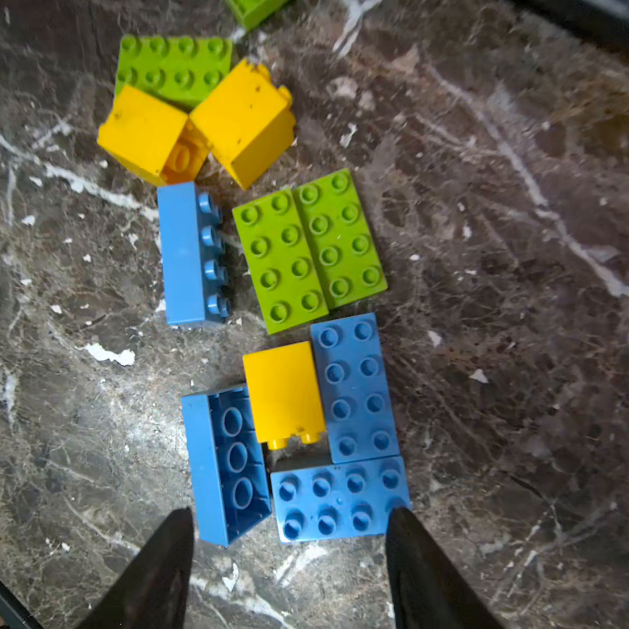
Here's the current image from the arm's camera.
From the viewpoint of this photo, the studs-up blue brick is 0.17 m away.
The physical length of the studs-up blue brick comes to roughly 0.06 m.
